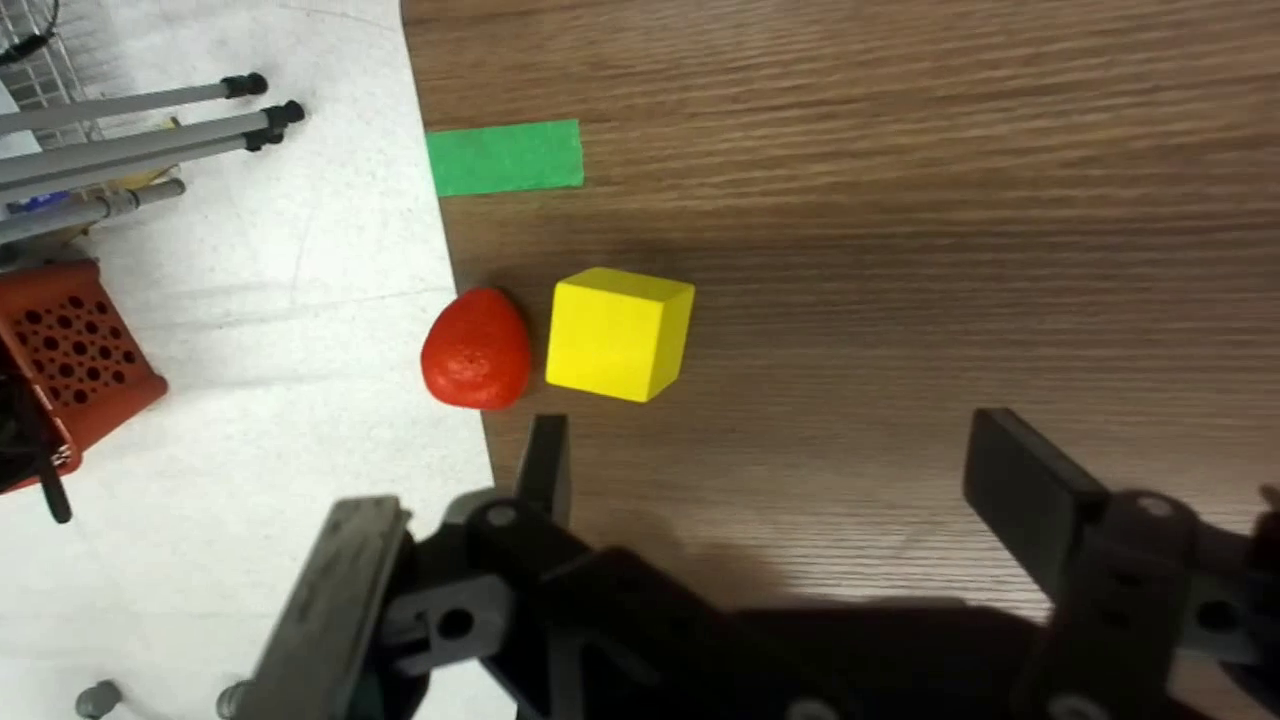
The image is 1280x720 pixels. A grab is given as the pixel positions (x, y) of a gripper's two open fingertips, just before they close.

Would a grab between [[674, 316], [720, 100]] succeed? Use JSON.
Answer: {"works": false, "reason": "finger_hits_object"}

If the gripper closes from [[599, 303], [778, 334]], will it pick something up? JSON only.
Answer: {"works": false, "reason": "finger_hits_object"}

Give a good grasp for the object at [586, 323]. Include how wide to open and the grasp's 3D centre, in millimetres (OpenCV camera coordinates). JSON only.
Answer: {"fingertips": [[541, 306], [715, 339]], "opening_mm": 68, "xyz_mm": [-4, -14, 281]}

